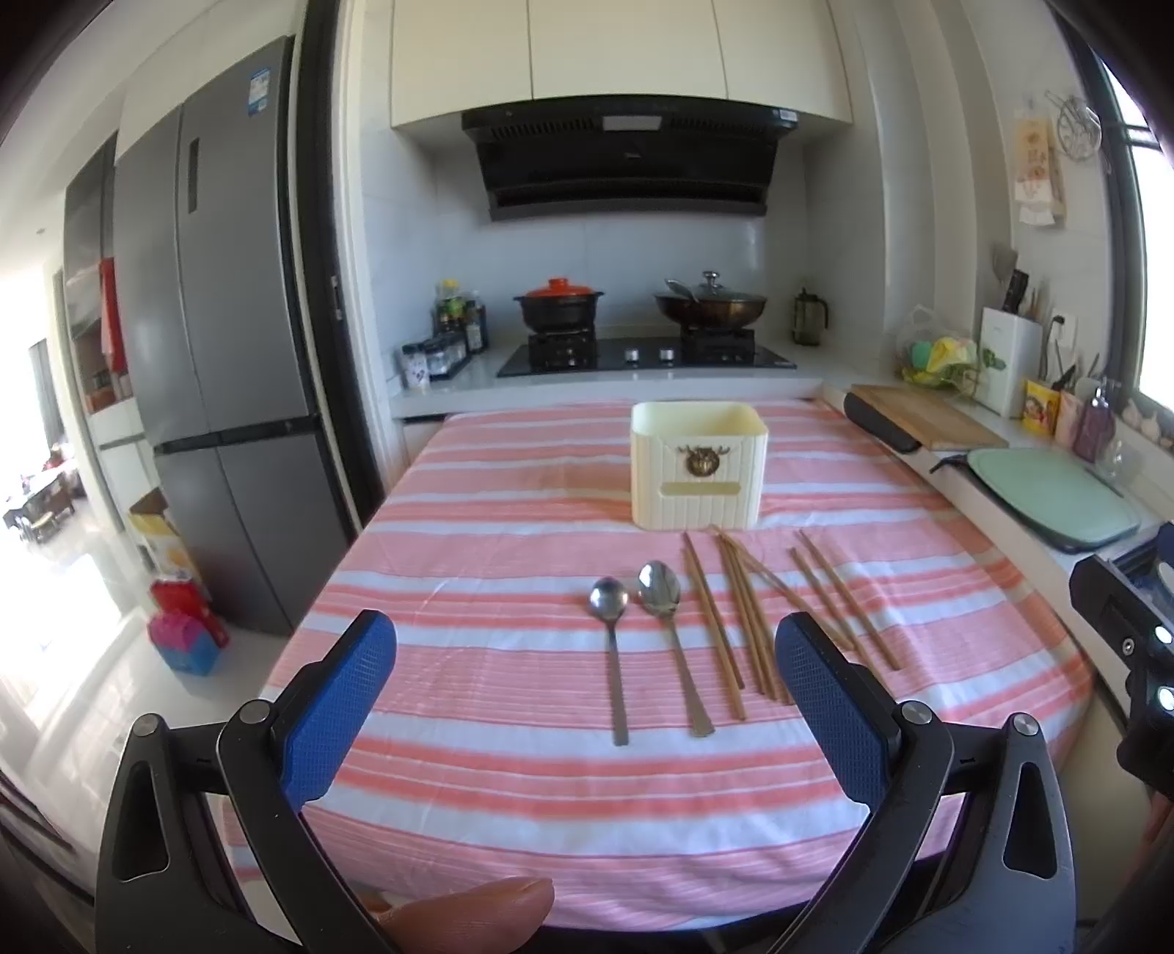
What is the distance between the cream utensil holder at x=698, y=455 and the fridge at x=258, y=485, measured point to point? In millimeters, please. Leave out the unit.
1165
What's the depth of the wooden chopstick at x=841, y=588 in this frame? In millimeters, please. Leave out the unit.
419
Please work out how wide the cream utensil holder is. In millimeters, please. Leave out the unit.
156
